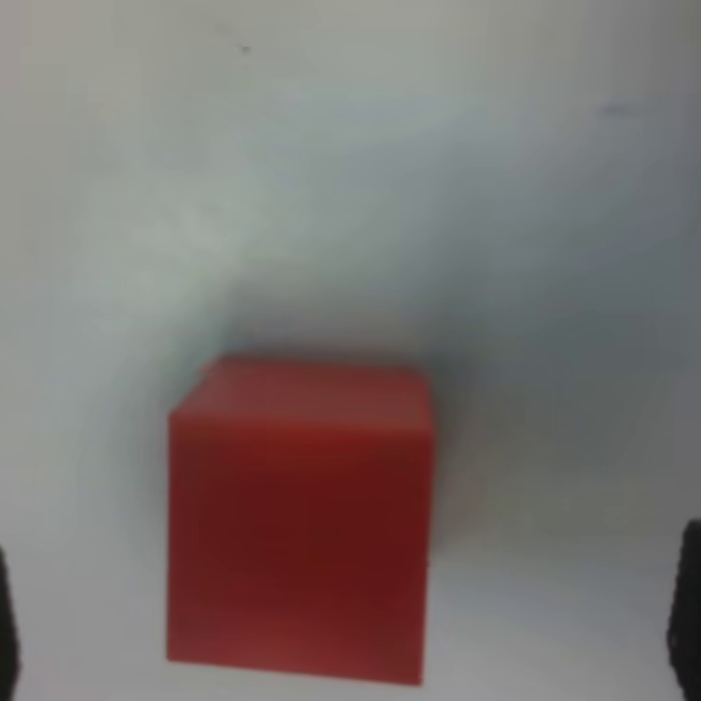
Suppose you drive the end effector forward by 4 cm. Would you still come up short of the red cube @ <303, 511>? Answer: no
